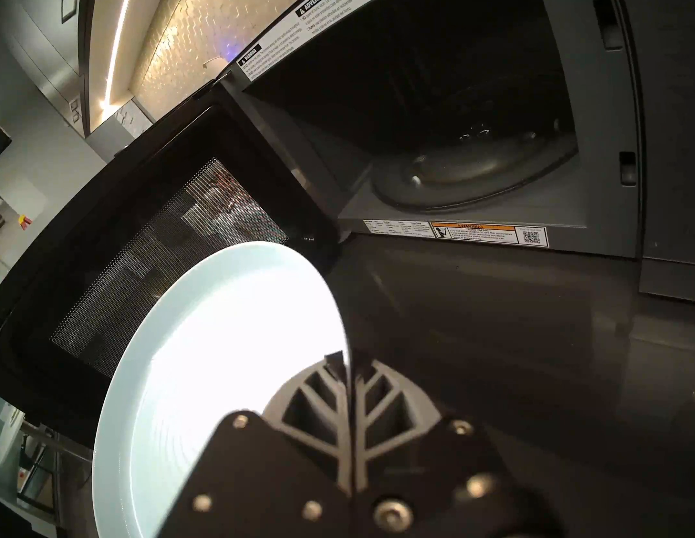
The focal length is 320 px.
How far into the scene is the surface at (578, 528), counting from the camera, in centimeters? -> 15.7
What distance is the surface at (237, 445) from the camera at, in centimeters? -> 6.6
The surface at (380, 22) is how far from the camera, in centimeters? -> 51.1
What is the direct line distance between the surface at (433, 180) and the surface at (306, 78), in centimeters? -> 23.7
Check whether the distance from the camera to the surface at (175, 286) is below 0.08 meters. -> No.
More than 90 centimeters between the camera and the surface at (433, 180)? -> No.
